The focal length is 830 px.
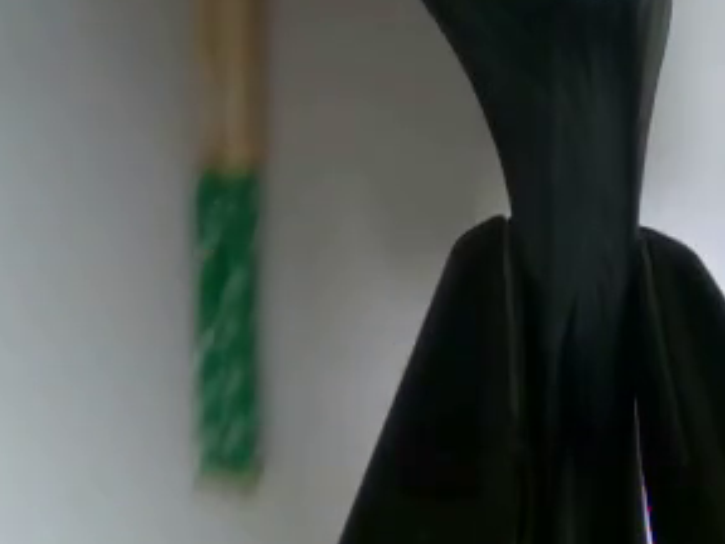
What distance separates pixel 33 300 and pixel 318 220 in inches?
2.90

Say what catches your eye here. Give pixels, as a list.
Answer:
- chopsticks (225,200)

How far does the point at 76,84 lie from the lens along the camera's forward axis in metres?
0.21

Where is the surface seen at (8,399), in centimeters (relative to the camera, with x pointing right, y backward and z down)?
(-8.7, -22.4, 3.2)

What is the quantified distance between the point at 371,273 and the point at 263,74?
55mm

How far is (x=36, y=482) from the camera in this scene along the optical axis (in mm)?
228

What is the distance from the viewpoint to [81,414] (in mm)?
227

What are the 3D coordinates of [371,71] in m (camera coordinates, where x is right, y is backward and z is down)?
(0.003, -0.198, -0.048)

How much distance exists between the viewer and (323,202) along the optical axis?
0.21 metres

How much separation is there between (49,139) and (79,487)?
0.09m

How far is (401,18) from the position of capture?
195 millimetres

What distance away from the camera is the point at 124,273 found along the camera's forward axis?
0.728ft

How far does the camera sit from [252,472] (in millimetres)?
224

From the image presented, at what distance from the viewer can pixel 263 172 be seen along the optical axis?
0.21 m

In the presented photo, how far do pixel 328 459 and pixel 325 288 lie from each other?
47 mm
